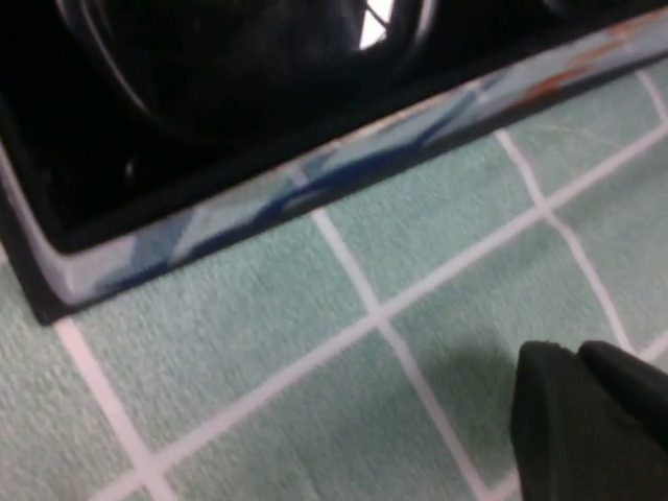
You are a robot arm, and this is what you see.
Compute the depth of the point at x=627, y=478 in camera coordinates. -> Around 7.2 centimetres
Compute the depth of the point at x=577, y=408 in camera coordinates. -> Around 8.8 centimetres
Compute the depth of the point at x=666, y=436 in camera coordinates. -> Around 8.2 centimetres
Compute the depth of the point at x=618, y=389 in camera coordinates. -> Around 9.4 centimetres
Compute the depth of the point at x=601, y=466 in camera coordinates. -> Around 7.4 centimetres
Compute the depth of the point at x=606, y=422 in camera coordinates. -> Around 8.5 centimetres
